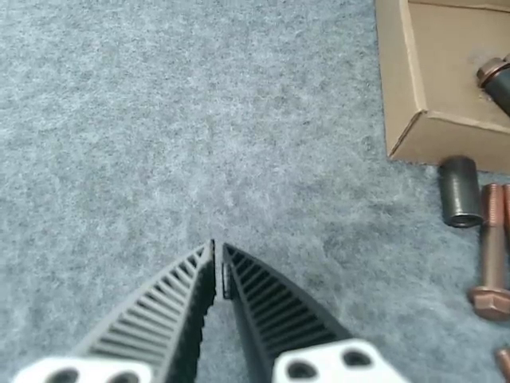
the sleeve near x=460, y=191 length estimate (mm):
37
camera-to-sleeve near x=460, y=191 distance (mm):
176
